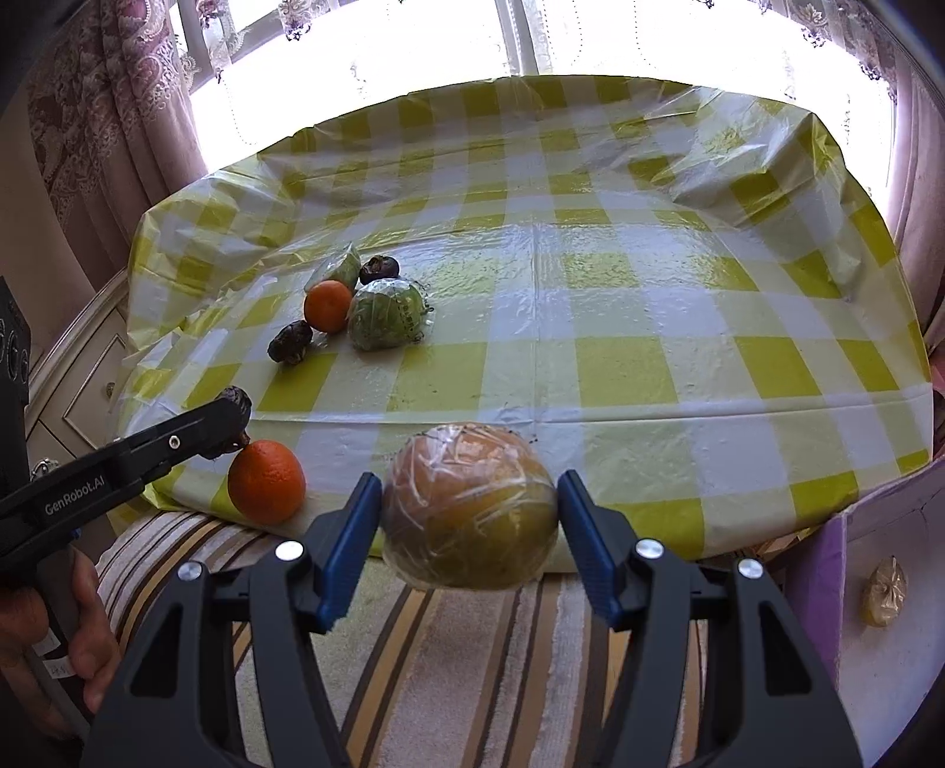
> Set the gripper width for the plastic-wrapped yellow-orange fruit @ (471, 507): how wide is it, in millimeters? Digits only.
53
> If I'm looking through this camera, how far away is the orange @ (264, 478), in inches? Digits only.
6.1
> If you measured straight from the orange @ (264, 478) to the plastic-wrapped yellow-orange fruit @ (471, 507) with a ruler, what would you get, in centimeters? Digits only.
11.8
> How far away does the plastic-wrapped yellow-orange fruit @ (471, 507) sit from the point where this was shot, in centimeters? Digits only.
9.6
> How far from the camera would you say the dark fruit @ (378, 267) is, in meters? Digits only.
0.298
